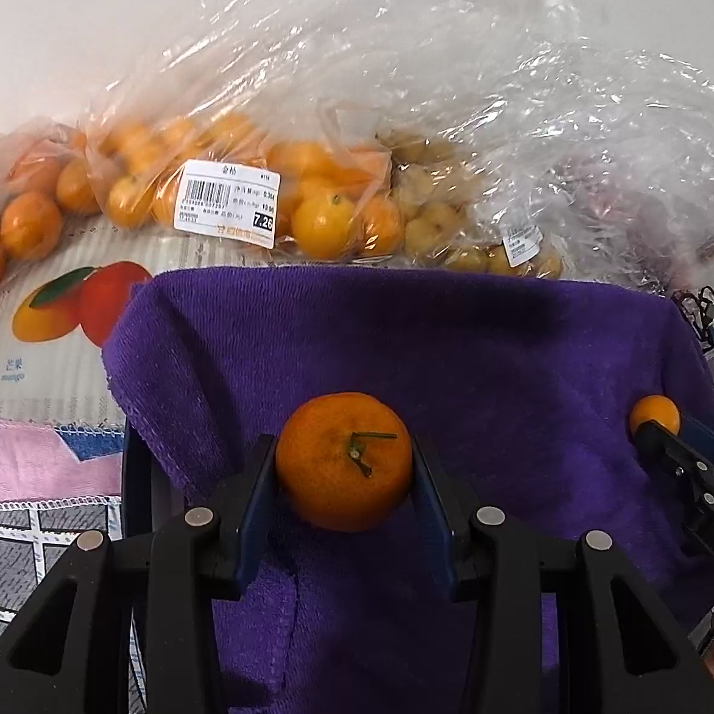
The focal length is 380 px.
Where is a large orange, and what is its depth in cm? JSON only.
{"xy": [344, 448], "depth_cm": 9.4}
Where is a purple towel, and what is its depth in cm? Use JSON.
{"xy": [524, 379], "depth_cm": 16.7}
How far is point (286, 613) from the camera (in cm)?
10.5
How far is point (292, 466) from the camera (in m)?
0.095
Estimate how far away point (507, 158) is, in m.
0.159
